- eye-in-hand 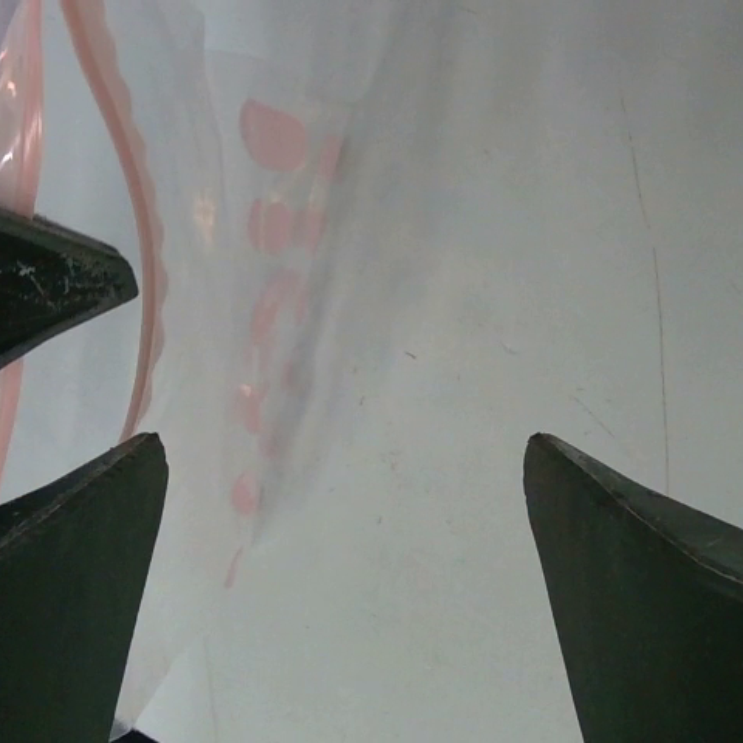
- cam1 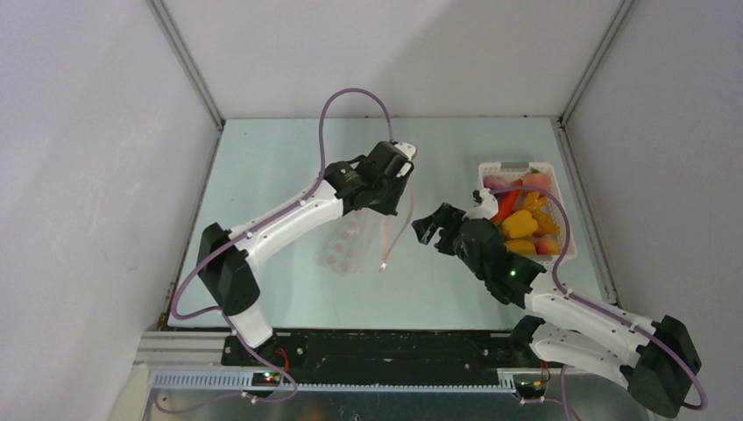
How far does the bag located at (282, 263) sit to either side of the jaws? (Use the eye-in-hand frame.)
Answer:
Relative to the jaws, the side-to-side position of the bag located at (282, 263) is 40 mm to the left.
